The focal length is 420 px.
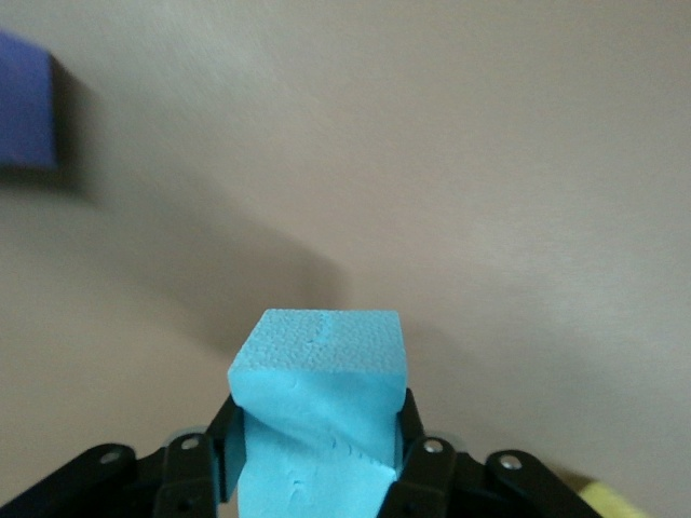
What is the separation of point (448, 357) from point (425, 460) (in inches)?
5.76

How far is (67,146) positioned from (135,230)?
0.188 feet

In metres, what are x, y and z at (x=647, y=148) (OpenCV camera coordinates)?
(0.162, -0.063, 0.226)

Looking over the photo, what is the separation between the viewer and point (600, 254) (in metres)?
0.237

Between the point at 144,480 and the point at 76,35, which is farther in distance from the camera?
the point at 76,35

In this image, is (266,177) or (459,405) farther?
(459,405)

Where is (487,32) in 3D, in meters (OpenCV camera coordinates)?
(0.072, -0.120, 0.216)

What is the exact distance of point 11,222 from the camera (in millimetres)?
236

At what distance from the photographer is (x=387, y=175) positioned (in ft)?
0.754

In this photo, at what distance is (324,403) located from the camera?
133mm

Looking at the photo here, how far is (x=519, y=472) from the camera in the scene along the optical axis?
0.103 metres

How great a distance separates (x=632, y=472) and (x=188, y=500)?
0.290m

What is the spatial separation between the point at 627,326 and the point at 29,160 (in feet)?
1.114

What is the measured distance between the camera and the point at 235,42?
21.8 centimetres

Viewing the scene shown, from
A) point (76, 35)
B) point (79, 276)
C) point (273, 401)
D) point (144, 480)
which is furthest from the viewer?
point (79, 276)

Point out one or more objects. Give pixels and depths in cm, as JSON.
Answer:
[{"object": "cyan block", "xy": [319, 416], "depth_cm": 13.4}]

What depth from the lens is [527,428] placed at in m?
0.258

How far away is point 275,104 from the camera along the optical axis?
22.3 cm
